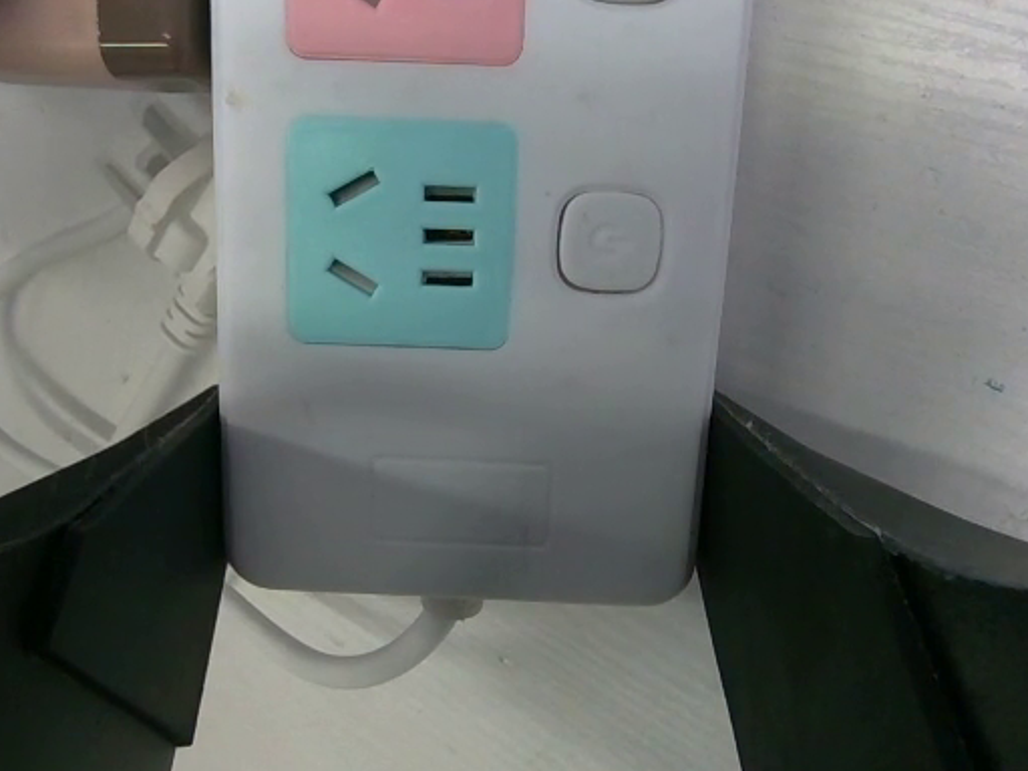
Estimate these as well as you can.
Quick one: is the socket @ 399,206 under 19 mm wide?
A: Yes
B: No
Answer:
B
